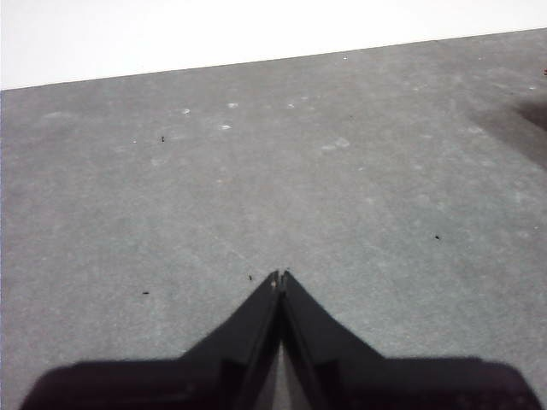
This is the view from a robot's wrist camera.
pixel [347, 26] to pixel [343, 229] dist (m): 0.537
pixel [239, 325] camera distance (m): 0.093
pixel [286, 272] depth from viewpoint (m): 0.280
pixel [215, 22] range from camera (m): 0.669
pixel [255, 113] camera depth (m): 0.526
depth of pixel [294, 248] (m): 0.302
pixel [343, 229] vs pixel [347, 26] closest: pixel [343, 229]
